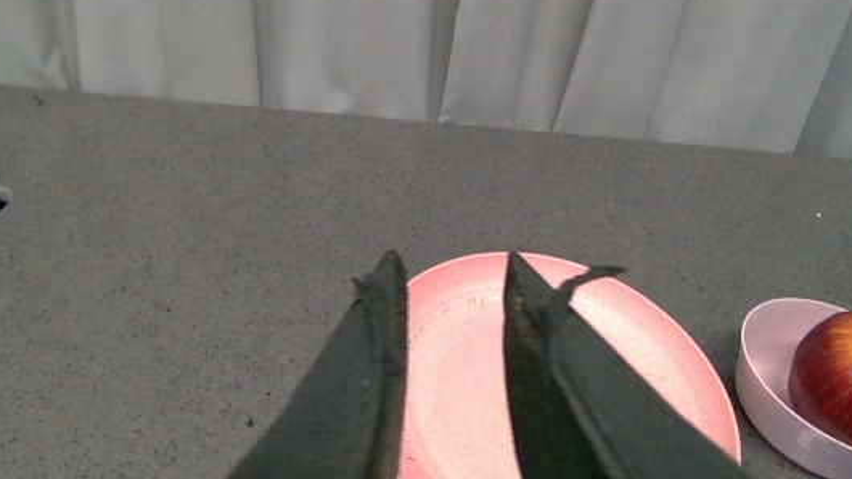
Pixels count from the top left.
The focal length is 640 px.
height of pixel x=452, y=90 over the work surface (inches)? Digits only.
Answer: 1.6
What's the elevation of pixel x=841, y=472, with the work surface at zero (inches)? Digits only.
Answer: 0.6
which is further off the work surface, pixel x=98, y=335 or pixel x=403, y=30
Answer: pixel x=403, y=30
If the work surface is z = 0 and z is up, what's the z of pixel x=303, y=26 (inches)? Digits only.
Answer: 3.8
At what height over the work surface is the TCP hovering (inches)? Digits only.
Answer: 11.3
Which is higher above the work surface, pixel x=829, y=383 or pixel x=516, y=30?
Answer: pixel x=516, y=30
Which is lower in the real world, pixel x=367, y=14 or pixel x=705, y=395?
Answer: pixel x=705, y=395
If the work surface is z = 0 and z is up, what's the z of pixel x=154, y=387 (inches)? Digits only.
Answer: 0.0
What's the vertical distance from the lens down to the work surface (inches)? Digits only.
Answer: 14.1
